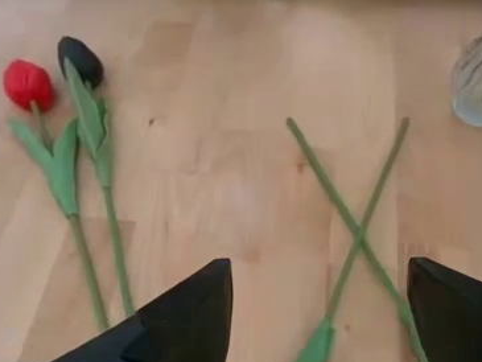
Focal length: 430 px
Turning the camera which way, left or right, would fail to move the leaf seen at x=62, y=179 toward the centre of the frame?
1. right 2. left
1
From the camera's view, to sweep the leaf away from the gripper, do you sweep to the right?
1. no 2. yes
1
